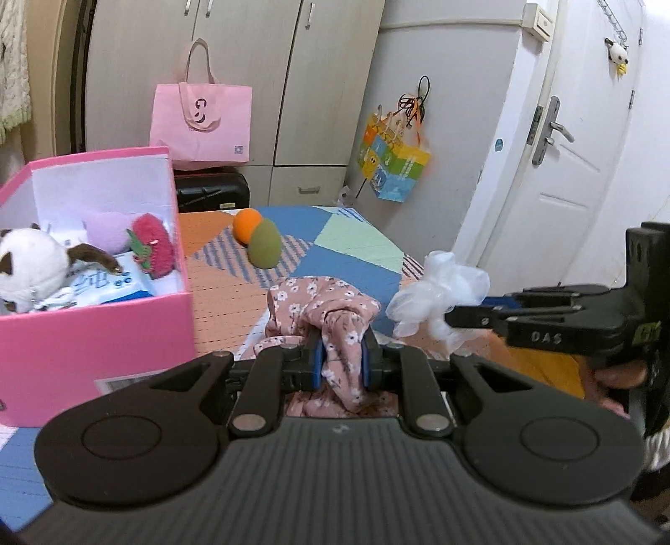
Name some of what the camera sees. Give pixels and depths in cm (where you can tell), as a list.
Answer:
- red strawberry plush (153, 245): 27.1 cm
- lilac plush (106, 228): 28.5 cm
- green sponge egg (263, 249): 34.6 cm
- pink box (84, 343): 11.4 cm
- white plush cat (29, 268)
- pink floral cloth (322, 305): 13.3 cm

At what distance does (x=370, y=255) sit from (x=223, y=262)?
0.196 metres

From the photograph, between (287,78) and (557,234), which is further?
(557,234)

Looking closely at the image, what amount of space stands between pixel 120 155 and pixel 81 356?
28.4 cm

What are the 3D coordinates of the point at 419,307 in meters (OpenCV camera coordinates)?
(0.066, 0.039, 0.246)

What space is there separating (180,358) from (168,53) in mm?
994

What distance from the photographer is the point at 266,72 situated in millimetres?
920

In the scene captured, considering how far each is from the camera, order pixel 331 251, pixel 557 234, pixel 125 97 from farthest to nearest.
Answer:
1. pixel 557 234
2. pixel 125 97
3. pixel 331 251

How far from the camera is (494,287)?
1.055 meters

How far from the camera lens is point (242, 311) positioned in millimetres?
290

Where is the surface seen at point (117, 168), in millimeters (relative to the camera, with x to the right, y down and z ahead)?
(-271, -111, 302)

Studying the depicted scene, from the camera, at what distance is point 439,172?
0.885 m

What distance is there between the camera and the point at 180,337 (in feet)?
0.477

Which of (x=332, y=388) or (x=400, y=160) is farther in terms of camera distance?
(x=400, y=160)

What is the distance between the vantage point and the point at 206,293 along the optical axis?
29.7 centimetres

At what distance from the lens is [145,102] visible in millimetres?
761

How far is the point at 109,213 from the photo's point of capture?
306 mm

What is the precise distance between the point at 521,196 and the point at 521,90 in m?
0.327
